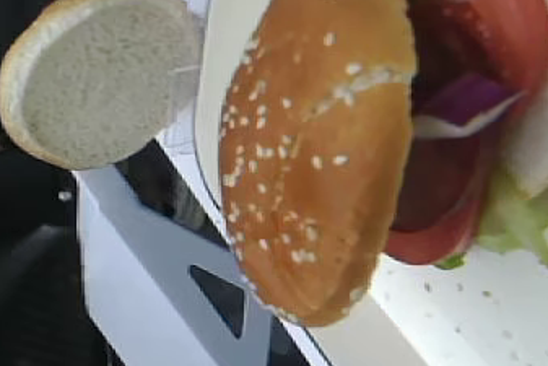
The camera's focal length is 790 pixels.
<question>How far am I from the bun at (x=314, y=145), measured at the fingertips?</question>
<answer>It measures 4.0 centimeters.</answer>
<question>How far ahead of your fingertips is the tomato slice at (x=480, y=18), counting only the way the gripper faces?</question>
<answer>7.3 centimeters forward.</answer>
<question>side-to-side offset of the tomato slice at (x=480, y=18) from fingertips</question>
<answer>3.5 centimeters right, approximately.</answer>
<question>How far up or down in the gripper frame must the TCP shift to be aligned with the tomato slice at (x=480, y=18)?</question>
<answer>Around 1.9 centimeters up, I think.</answer>
